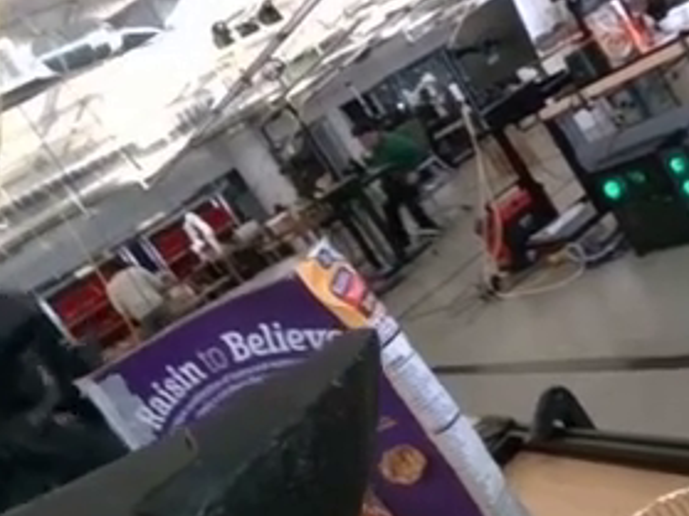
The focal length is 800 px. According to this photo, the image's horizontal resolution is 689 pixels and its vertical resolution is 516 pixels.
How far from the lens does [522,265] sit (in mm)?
5080

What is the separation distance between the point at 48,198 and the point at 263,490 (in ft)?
18.369

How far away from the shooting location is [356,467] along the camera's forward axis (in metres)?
0.096

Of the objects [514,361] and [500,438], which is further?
[514,361]

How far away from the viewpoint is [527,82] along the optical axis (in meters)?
4.440

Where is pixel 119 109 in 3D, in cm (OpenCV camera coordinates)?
(-137.5, -94.5, 545.3)

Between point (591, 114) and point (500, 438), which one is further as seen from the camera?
point (591, 114)

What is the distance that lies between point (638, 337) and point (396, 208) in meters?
2.836

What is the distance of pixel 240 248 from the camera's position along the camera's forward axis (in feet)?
18.204

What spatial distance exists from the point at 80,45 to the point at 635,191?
3.439 m

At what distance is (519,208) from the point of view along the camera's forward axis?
16.846ft

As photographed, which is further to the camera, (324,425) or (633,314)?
(633,314)

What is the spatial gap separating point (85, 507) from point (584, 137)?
14.796 ft

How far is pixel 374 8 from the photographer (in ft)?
17.408

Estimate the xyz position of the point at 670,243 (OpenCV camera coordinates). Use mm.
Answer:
(1611, -71, 3747)

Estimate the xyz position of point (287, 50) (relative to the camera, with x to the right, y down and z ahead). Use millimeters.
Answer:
(-349, -1381, 5482)

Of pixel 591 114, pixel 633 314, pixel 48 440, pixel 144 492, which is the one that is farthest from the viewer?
pixel 591 114

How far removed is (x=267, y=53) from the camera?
5493 millimetres

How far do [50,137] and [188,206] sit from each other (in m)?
0.896

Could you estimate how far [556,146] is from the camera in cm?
485.1

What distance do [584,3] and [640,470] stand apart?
348.2 cm

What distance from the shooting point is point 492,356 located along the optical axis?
13.175 ft

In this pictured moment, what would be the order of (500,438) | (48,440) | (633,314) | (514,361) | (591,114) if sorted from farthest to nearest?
(591,114), (514,361), (633,314), (500,438), (48,440)
